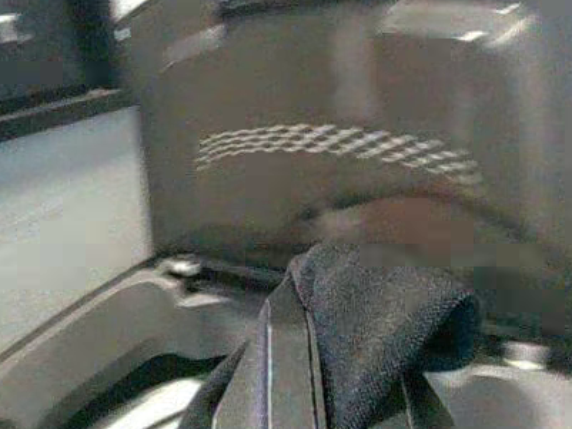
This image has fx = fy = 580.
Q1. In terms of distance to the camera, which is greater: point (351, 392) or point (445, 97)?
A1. Point (445, 97) is the more distant one.

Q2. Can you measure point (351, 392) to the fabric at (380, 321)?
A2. My estimate is 0.012 metres.

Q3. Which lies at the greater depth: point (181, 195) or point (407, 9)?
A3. The farther one is point (181, 195).

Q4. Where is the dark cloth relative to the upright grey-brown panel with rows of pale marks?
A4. In front of it

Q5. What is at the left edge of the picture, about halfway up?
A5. A plain, pale flat panel

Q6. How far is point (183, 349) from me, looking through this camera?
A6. Looks like 0.605 metres.

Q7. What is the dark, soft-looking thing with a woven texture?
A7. It is a piece of dark cloth, possibly a garment.

